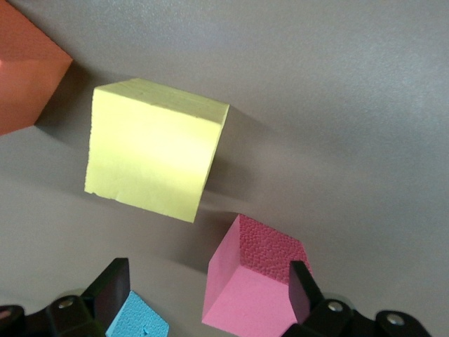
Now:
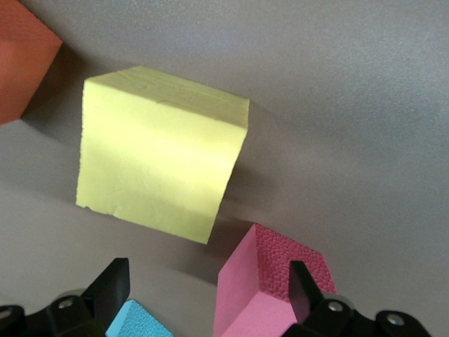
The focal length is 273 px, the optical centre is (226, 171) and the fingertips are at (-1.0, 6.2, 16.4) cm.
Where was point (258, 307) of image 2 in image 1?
[240, 281]
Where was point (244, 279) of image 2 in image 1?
[229, 260]
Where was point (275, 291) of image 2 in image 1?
[254, 266]
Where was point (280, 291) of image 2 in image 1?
[258, 266]
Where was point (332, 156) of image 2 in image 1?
[303, 152]
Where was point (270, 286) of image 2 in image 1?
[250, 262]
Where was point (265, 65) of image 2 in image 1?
[241, 76]
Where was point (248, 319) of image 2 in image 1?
[232, 292]
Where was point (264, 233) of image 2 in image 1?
[247, 222]
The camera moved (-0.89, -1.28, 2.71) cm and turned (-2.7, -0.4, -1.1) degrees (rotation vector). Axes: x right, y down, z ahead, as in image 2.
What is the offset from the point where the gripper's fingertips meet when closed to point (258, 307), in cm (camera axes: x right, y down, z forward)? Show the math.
In image 1: (240, 281)
Lens distortion: small
Without the rotation = (240, 281) rotated by (2.7, 0.4, 1.1) degrees = (240, 267)
Shift in y = 267 - 307 = -40 px
Pixels from centre = 267 - 171 = 96 px
Depth = (focal length * move down - pixels from centre * move ahead) / shift = (273 * (-1.28) - 96 * 2.71) / (-40) = (-349.44 - 260.16) / (-40) = -609.6 / (-40) = 15.2 cm
Right of the camera = (x - centre x) * depth / focal length = (258 - 226) * 15.2 / 273 = 1.8 cm
Down from the camera = (y - centre y) * depth / focal length = (307 - 171) * 15.2 / 273 = 7.6 cm
Offset = (right, down, depth) - fingertips = (1.8, 7.6, 15.2) - (-1.0, 6.2, 16.4) = (2.8, 1.4, -1.2) cm
Is that point where the fingertips would close? maybe
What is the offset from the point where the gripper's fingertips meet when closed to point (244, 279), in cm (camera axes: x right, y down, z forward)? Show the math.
In image 1: (229, 260)
Lens distortion: small
Without the rotation = (229, 260) rotated by (2.7, 0.4, 1.1) degrees = (229, 246)
Shift in y = 246 - 279 = -33 px
Pixels from centre = 246 - 171 = 75 px
Depth = (focal length * move down - pixels from centre * move ahead) / shift = (273 * (-1.28) - 75 * 2.71) / (-33) = (-349.44 - 203.25) / (-33) = -552.69 / (-33) = 16.7 cm
Right of the camera = (x - centre x) * depth / focal length = (244 - 226) * 16.7 / 273 = 1.1 cm
Down from the camera = (y - centre y) * depth / focal length = (279 - 171) * 16.7 / 273 = 6.6 cm
Offset = (right, down, depth) - fingertips = (1.1, 6.6, 16.7) - (-1.0, 6.2, 16.4) = (2.1, 0.4, 0.3) cm
Is that point where the fingertips would close? maybe
